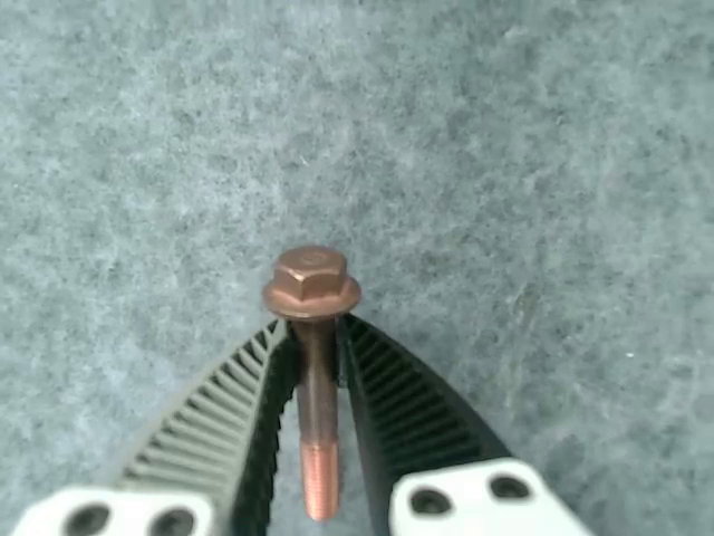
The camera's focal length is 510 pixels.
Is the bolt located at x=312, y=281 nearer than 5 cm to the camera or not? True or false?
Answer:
false
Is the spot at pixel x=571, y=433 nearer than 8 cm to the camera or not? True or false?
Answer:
false
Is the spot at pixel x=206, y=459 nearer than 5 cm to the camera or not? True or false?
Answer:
false
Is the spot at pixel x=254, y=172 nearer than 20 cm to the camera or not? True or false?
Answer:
true
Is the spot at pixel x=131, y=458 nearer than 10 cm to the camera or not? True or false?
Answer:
true
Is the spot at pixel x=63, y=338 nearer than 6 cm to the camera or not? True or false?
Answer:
false
